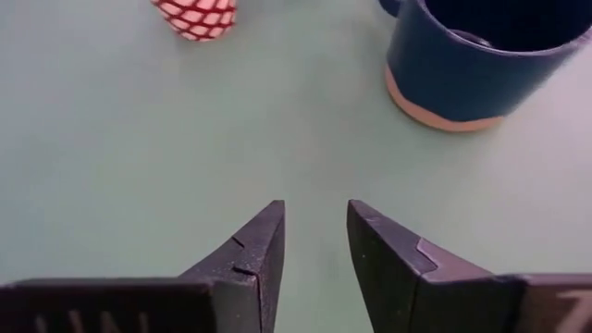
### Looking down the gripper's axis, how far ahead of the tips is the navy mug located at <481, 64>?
3.1 inches.

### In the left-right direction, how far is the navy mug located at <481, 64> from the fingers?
Right: 3.6 inches.

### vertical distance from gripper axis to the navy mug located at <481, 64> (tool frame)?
Up: 2.0 inches.

